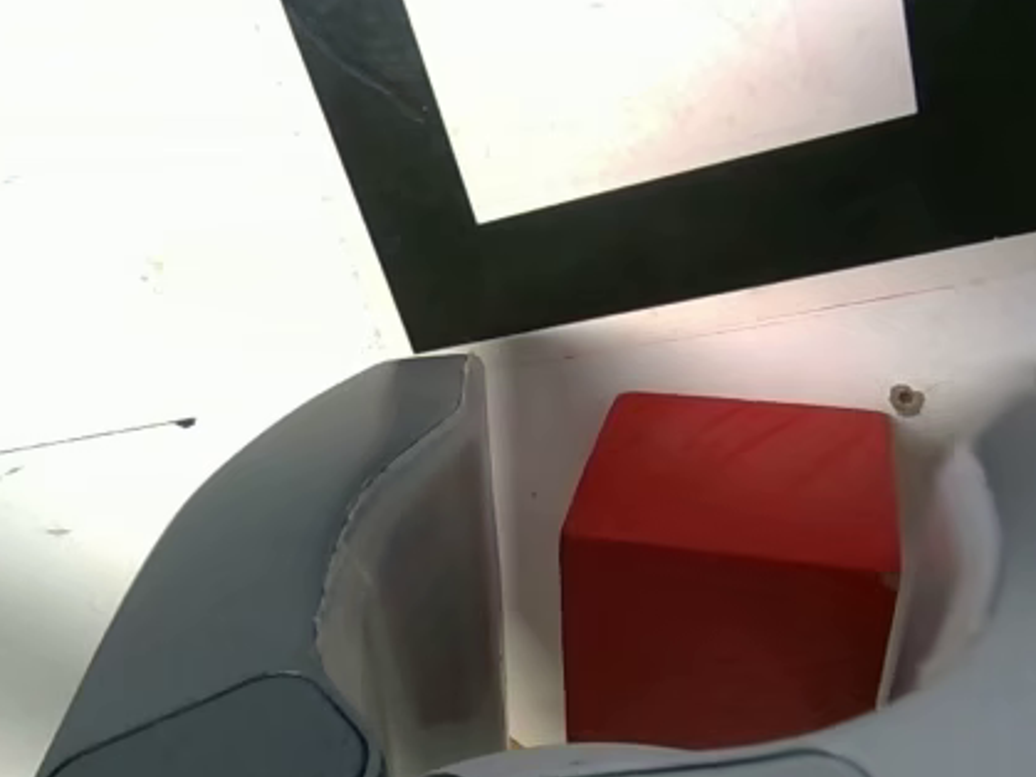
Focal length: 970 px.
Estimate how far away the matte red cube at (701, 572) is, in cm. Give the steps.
Actual size ≈ 4.0 cm
Edges: (562, 562), (895, 588)
Size in the image = √((895 − 562)² + (588 − 562)²) = 334 px
Depth = focal length × actual size / size in the image = 970 × 4.0 / 334 = 11.6 cm
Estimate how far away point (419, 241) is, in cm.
15.1
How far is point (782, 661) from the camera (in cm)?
12.0
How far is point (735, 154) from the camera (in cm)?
12.9
